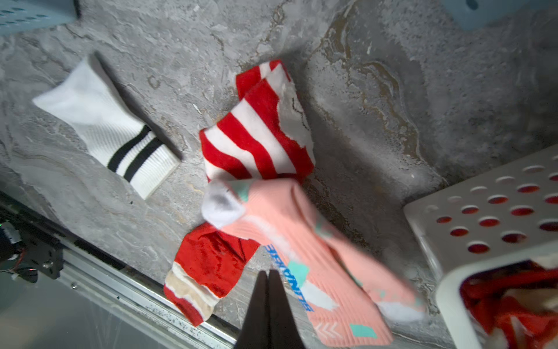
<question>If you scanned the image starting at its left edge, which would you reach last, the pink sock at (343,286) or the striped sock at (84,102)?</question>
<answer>the pink sock</answer>
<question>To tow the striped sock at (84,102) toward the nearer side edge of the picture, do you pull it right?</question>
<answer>no</answer>
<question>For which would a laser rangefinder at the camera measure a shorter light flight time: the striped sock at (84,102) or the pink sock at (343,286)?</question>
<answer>the pink sock</answer>
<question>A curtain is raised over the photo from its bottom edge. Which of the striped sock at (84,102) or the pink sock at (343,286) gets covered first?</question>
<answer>the pink sock</answer>
